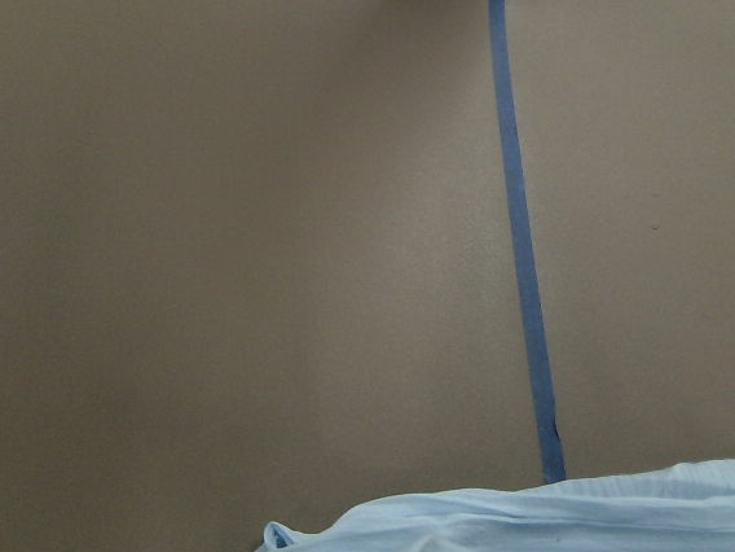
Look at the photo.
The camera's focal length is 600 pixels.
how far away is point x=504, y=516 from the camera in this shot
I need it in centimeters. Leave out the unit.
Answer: 24.1
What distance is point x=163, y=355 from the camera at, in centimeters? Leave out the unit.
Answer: 24.9
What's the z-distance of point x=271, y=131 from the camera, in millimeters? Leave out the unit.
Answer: 302
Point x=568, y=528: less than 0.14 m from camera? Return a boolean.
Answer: False
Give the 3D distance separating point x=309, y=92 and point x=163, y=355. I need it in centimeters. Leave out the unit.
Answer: 15.5
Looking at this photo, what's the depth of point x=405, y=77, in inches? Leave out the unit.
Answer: 13.0
